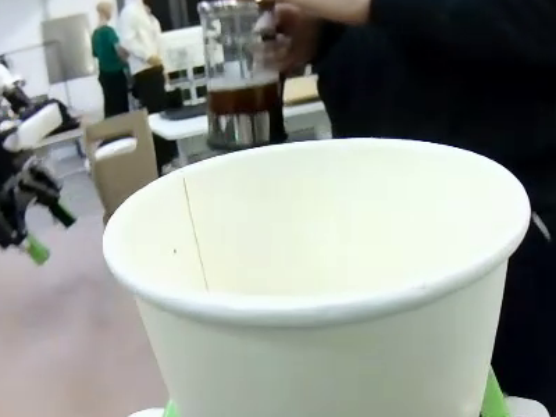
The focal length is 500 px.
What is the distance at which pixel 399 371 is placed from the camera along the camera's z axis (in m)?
0.07

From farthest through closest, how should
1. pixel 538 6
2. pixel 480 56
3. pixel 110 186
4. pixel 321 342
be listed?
pixel 110 186 > pixel 480 56 > pixel 538 6 > pixel 321 342

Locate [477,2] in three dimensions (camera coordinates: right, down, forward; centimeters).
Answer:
(16.6, -17.8, 38.5)

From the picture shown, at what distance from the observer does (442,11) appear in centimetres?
39.8

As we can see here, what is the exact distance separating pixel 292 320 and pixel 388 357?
0.61 inches

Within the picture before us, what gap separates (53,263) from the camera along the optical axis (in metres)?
0.80

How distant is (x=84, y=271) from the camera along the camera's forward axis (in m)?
0.75

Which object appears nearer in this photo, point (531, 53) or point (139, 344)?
point (531, 53)

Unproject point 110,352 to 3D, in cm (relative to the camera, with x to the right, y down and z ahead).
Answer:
(-19.2, 16.1, 54.1)

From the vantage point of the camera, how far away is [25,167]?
2.008 feet

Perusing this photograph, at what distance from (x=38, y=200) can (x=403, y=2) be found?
1.674ft

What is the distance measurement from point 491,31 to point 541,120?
109 mm

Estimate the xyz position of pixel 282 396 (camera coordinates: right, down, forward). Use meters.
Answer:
(0.000, 0.027, 0.070)

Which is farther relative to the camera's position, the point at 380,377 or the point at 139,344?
the point at 139,344

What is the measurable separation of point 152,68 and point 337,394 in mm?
4479

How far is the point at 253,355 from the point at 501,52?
1.364ft

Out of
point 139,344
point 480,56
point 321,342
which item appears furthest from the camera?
point 139,344

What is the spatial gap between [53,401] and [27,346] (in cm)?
13.4

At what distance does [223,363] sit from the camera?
71 millimetres

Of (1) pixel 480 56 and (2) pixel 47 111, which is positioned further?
(2) pixel 47 111

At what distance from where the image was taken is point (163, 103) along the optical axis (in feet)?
14.48

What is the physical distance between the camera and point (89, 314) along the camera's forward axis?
0.62 meters

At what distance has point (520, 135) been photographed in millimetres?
450
